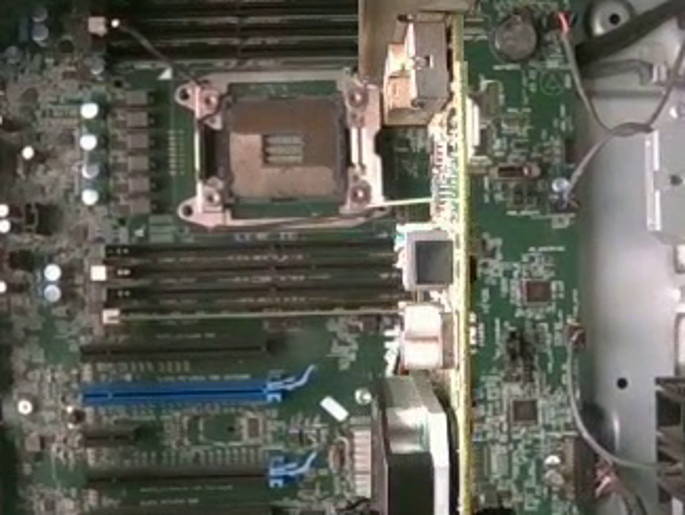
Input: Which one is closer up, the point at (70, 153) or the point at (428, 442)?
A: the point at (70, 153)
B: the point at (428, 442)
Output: B: the point at (428, 442)
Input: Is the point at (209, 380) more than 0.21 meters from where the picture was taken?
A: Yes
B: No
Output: A: Yes
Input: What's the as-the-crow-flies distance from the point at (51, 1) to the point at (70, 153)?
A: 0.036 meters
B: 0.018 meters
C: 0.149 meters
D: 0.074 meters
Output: D: 0.074 meters
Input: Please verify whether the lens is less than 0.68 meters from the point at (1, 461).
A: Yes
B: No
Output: A: Yes
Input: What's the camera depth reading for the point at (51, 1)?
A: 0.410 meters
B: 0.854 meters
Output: A: 0.410 meters
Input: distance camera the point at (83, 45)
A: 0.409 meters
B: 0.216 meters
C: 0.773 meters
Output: A: 0.409 meters
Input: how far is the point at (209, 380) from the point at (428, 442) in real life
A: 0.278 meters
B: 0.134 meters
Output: A: 0.278 meters
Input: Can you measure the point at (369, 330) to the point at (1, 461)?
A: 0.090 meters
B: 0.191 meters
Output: B: 0.191 meters
